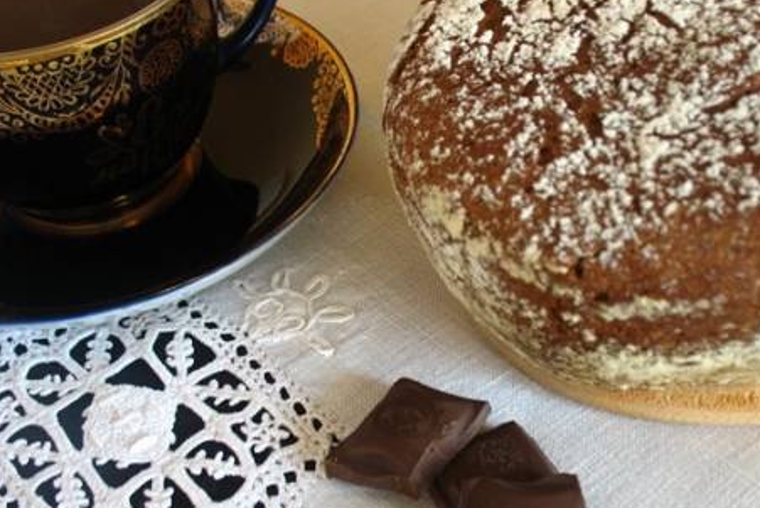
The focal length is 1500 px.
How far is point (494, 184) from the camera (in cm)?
33.6
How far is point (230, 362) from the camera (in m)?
0.381
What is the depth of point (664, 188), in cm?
32.3
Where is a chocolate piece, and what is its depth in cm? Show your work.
Position in the image: (406, 439)
Opposite edges: (332, 476), (484, 402)
Size in pixels = √((484 - 332)² + (476 - 402)²) = 169 px
Real size ≈ 3.9 cm
Depth = focal length · real size / size in pixels = 1500 · 3.9 / 169 = 34.6 cm
